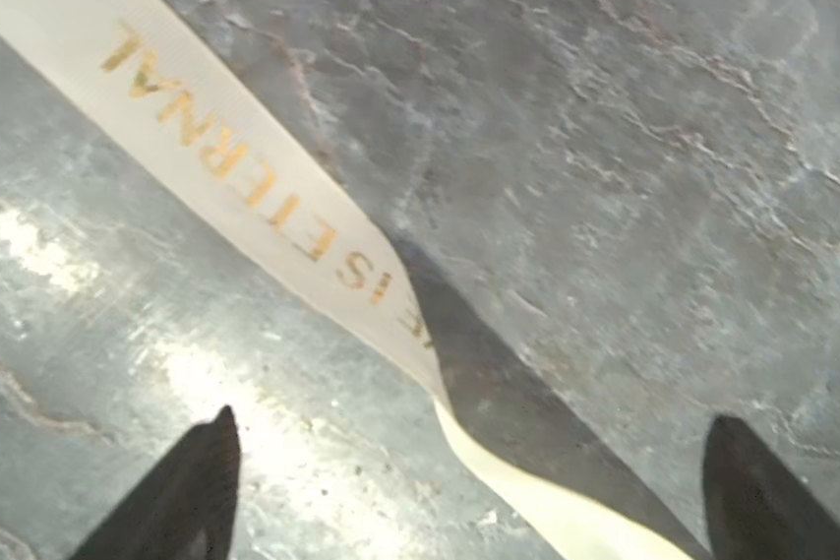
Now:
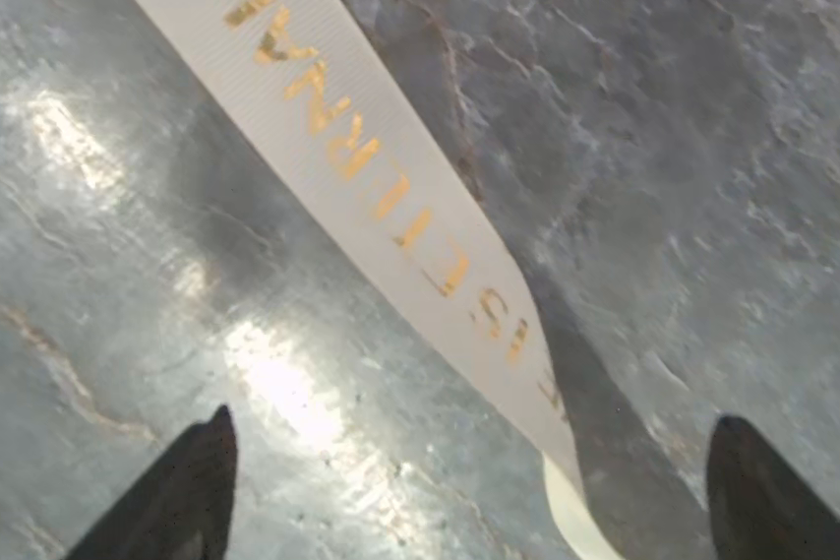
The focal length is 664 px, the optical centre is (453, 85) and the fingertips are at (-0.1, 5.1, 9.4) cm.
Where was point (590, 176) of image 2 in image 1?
[430, 149]
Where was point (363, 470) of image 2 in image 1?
[280, 432]
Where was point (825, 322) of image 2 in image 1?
[651, 241]
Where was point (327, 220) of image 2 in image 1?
[214, 219]
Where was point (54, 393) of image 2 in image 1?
[1, 404]
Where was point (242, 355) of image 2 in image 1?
[160, 346]
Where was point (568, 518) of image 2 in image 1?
[463, 446]
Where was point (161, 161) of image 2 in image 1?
[69, 191]
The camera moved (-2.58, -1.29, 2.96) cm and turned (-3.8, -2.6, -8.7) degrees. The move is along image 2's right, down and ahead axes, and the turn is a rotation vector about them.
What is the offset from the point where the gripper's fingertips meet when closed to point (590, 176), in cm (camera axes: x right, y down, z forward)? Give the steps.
Same point in image 1: (430, 149)
Lens distortion: small
With the camera's turn undone = (430, 149) rotated by (3.8, 2.6, 8.7) degrees = (454, 103)
Parallax in x = 454 − 590 = -136 px
Pixels from centre = 454 − 453 = 1 px
Depth = (focal length × move right − pixels from centre × move ahead) ÷ parallax = (664 × (-2.58) − 1 × 2.96) ÷ (-136) = (-1713.12 − 2.96) ÷ (-136) = -1716.08 ÷ (-136) = 12.6 cm
Right of the camera = (x − centre x) × depth ÷ focal length = (590 − 453) × 12.6 ÷ 664 = 2.6 cm
Down from the camera = (y − centre y) × depth ÷ focal length = (176 − 85) × 12.6 ÷ 664 = 1.7 cm
From the fingertips = (right, down, depth) − fingertips = (2.6, 1.7, 12.6) − (-0.1, 5.1, 9.4) = (2.7, -3.4, 3.2) cm
Is that point where the fingertips would close? no
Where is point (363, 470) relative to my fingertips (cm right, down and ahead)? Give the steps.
Same point in image 1: (280, 432)
Lens distortion: small
With the camera's turn undone = (280, 432) rotated by (3.8, 2.6, 8.7) degrees = (271, 348)
Parallax in y = 348 − 470 = -122 px
Pixels from centre = 348 − 85 = 263 px
Depth = (focal length × move down − pixels from centre × move ahead) ÷ parallax = (664 × (-1.29) − 263 × 2.96) ÷ (-122) = (-856.56 − 778.48) ÷ (-122) = -1635.04 ÷ (-122) = 13.4 cm
Right of the camera ≈ -1.8 cm
Down from the camera ≈ 7.3 cm
From the fingertips = (right, down, depth) − fingertips = (-1.8, 7.3, 13.4) − (-0.1, 5.1, 9.4) = (-1.7, 2.2, 4.0) cm
Is that point where the fingertips would close? no
